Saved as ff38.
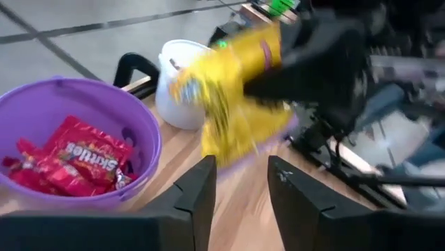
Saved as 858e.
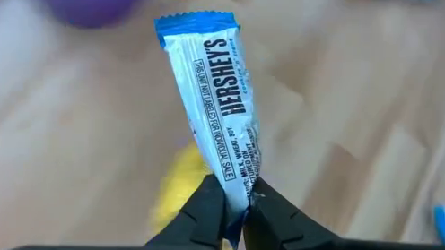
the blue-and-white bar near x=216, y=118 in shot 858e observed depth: 0.097 m
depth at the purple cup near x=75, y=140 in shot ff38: 0.259 m
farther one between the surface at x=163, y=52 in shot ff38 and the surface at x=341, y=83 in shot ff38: the surface at x=163, y=52 in shot ff38
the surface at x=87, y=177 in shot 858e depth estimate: 0.205 m
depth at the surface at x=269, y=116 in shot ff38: 0.144 m
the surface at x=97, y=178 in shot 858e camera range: 0.206 m
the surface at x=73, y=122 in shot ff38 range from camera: 0.265 m
